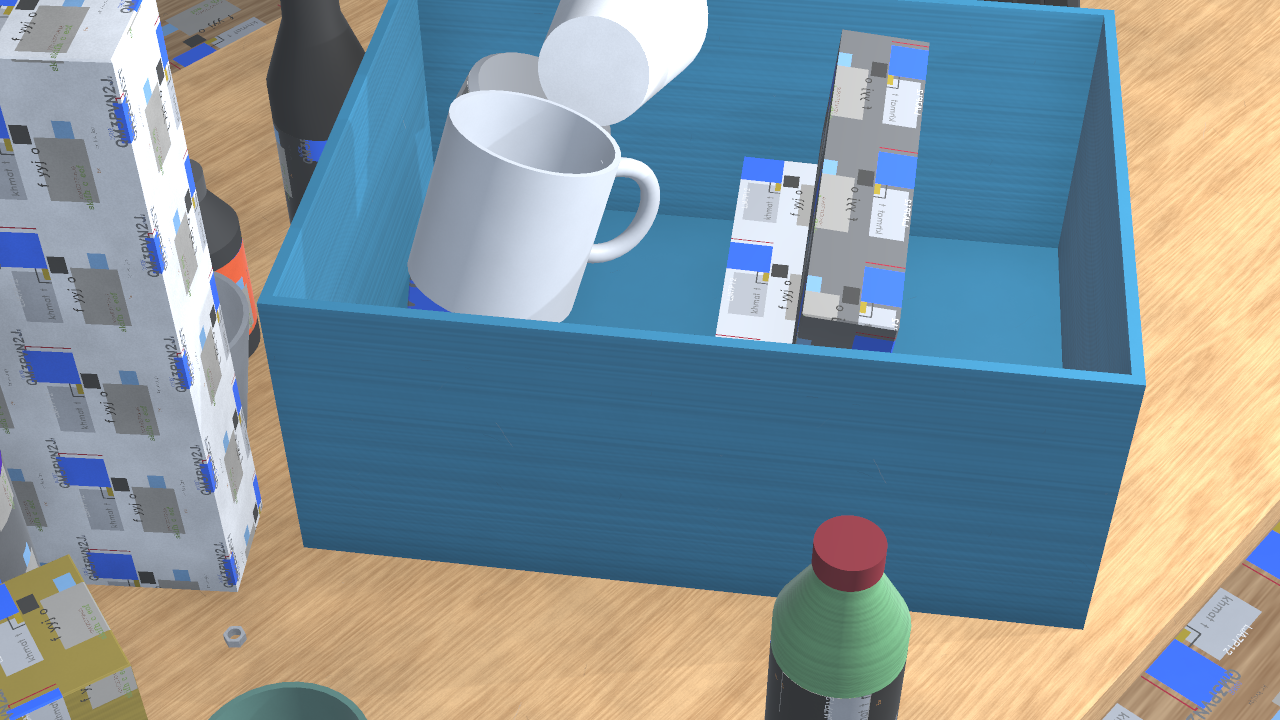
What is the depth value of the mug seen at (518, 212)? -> 875 millimetres
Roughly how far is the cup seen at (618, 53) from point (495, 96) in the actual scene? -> 69 millimetres
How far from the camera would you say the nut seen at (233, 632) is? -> 923 millimetres
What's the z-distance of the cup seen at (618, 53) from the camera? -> 948 millimetres
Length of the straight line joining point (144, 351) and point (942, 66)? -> 484 millimetres
